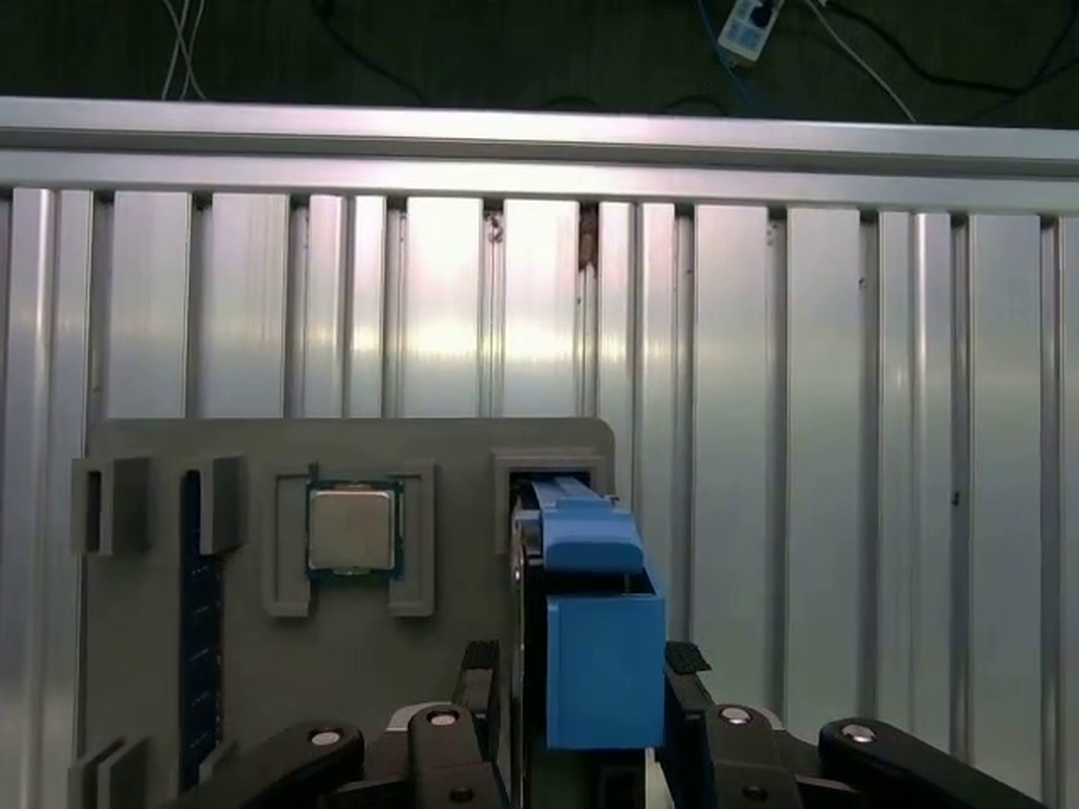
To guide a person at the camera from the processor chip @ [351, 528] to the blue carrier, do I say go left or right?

Right

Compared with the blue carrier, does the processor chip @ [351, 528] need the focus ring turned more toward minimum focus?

No

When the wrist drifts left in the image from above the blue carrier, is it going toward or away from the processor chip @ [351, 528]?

Toward

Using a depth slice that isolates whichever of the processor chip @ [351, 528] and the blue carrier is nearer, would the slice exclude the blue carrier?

No

